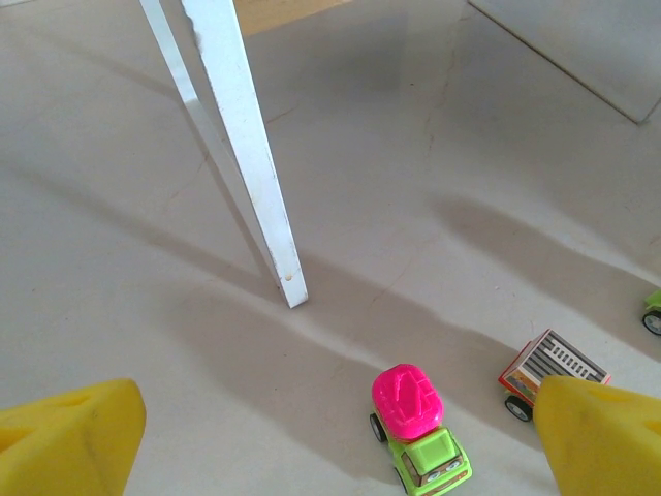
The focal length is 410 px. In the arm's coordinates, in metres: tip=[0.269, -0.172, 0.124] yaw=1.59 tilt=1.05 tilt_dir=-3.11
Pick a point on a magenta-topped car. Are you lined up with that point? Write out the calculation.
Magenta-topped car: at (418, 428)
Spot straight below the gripper: (342, 459)
Offset right in the picture ≈ 0.031 m
Offset up in the picture ≈ 0.007 m
Picture right, in the arm's axes = (cos(yaw), sin(yaw)) = (cos(1.59), sin(1.59)) = (-0.019, 1.000)
Picture up, in the arm's axes = (-sin(yaw), cos(yaw)) = (-1.000, -0.019)
Move = offset right × picture right + offset up × picture up = 0.031 × (-0.019, 1.000) + 0.007 × (-1.000, -0.019) = (-0.008, 0.031) m
Goal = tip + move = (0.269, -0.172) + (-0.008, 0.031) = (0.261, -0.141) m
Length of the move = √((-0.008)² + 0.031²) = 0.032 m
Lined up (within 0.02 m)? 0.032 ≥ 0.02, so no
